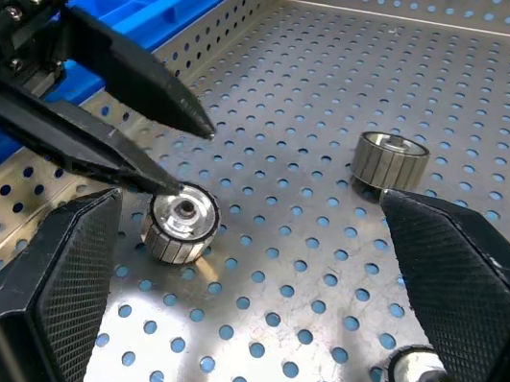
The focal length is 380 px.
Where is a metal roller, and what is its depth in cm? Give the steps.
Pixel: (388, 161)
Edges: (382, 188), (397, 135)
Apparent span = √((397 - 382)² + (188 - 135)²) = 55 px
True span ≈ 3.1 cm
Depth = focal length × true span / apparent span = 380 × 3.1 / 55 = 21.4 cm
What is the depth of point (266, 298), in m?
0.177
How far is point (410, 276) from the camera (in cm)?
8.7
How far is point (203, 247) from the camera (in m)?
0.187
